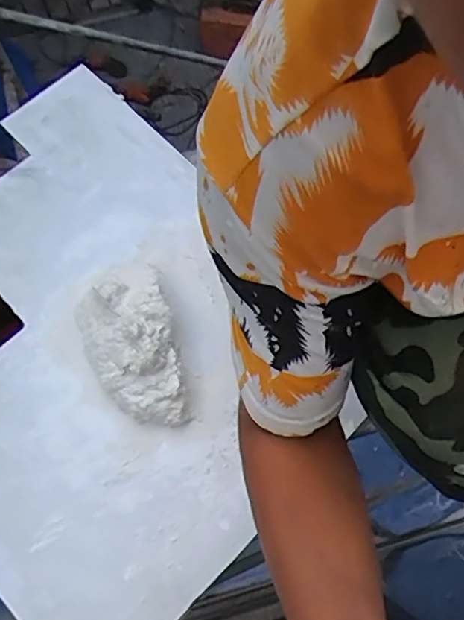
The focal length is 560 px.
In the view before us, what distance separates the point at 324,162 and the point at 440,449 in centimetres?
15.9

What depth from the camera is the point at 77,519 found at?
605 millimetres

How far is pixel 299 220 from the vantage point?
245 millimetres

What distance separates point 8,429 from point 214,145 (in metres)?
0.488

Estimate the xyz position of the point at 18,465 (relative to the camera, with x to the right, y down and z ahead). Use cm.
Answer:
(-23.2, 16.9, 61.6)

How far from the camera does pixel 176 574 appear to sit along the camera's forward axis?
0.578 meters

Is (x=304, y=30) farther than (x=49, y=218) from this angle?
No

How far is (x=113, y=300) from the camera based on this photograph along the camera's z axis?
62.2 cm

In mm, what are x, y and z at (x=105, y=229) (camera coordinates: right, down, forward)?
(-160, -101, 710)

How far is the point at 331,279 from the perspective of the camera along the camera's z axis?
280 mm

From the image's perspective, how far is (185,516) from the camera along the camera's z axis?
601mm

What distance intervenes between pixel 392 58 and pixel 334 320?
15.1cm

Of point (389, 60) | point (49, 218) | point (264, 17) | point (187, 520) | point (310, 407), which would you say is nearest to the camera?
point (389, 60)

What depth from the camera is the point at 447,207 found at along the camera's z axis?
23.9 cm

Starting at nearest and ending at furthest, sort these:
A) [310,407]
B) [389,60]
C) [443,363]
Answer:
[389,60]
[443,363]
[310,407]

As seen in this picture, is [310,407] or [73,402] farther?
[73,402]

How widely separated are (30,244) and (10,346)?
13.6cm

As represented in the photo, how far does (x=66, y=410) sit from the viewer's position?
2.073 feet

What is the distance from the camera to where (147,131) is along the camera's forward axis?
767 mm

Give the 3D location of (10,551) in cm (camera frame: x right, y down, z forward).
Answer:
(-23.0, 25.1, 58.9)

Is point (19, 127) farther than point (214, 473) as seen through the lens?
Yes

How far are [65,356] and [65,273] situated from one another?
0.107 metres

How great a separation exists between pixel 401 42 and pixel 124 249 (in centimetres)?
54.1
